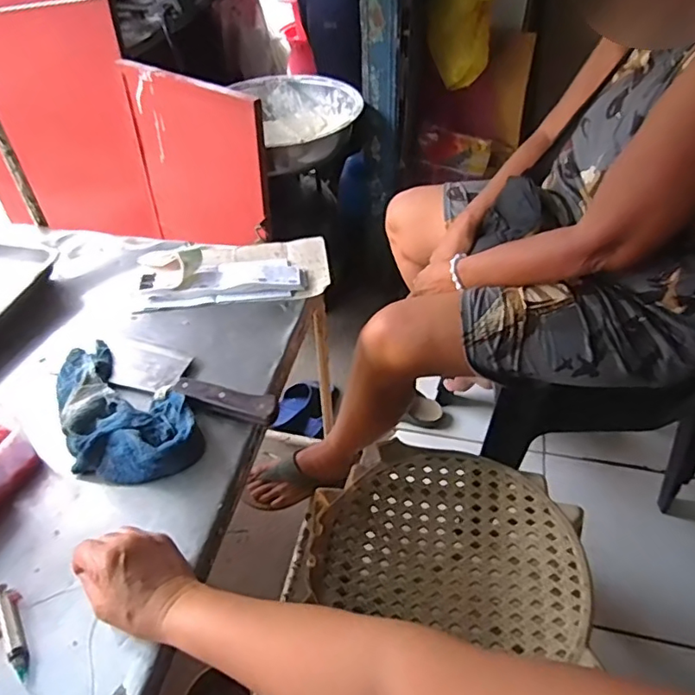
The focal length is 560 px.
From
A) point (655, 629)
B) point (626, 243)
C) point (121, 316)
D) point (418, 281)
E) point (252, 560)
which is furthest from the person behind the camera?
point (252, 560)

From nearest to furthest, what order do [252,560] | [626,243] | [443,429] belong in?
[626,243] → [252,560] → [443,429]

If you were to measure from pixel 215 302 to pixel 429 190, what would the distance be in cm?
51.4

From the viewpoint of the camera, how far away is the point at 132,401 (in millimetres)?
689

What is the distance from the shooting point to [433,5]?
1383 millimetres

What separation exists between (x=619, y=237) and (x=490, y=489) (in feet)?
1.371

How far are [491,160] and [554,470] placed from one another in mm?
1038

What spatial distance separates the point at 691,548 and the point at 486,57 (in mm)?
1308

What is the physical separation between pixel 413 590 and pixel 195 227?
118.5cm

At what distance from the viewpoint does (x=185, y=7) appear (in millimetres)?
1571

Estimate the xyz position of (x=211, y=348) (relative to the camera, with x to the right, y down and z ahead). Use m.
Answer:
(-0.186, 0.000, 0.758)

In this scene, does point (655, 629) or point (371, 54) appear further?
point (371, 54)

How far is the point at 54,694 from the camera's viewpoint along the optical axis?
48.3 centimetres

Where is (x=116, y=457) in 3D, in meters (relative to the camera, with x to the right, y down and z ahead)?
(-0.253, 0.120, 0.609)

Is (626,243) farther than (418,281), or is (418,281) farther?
(418,281)

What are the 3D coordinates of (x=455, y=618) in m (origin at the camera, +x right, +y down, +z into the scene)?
(0.144, 0.362, 0.755)

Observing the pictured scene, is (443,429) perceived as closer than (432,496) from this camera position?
No

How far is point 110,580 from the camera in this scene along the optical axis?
48.7cm

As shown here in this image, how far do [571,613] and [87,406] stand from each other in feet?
2.180

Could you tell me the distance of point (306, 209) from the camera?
164.7cm

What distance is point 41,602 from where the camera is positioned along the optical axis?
53.5 centimetres

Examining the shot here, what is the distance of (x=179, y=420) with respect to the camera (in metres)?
0.642

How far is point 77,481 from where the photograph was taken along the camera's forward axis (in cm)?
62.4
